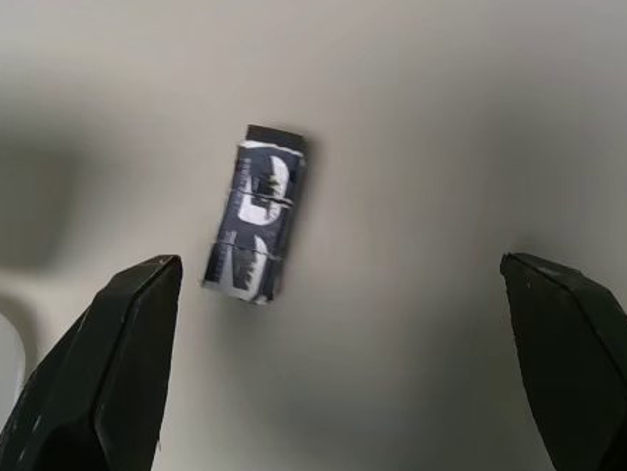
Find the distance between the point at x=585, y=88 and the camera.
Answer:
~145 mm.
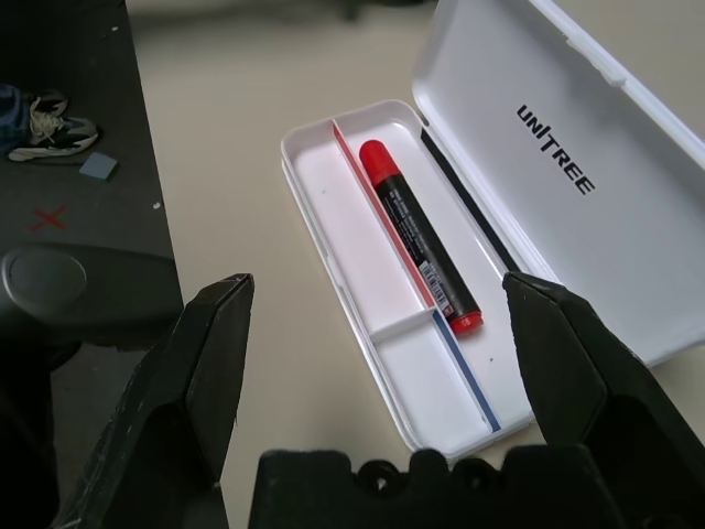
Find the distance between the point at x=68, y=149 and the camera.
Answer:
~1260 mm.
